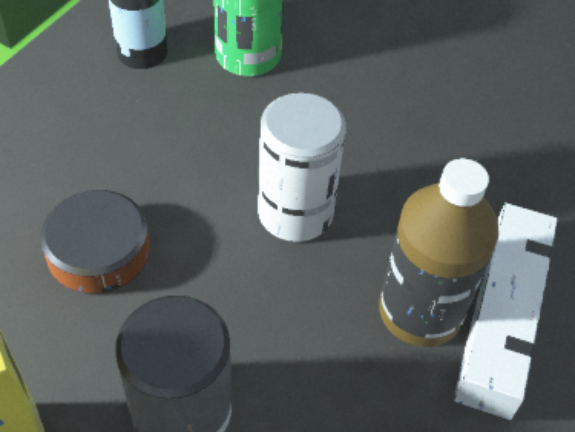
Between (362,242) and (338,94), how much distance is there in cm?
17.7

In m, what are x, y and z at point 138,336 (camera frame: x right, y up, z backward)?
(-0.096, -0.078, -0.560)

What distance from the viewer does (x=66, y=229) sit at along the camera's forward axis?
696 millimetres

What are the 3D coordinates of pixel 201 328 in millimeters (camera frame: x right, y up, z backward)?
(-56, -74, -565)

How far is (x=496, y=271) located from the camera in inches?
27.00

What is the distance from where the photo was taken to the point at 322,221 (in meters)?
0.725

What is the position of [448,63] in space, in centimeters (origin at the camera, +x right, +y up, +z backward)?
(16.5, 15.6, -87.7)

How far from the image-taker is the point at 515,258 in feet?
2.278

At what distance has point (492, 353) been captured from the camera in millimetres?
644

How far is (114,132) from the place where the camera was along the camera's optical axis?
804 millimetres

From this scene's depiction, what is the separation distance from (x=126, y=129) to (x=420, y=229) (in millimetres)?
337

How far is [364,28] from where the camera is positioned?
903mm

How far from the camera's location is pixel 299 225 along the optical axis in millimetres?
717

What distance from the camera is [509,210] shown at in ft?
2.369
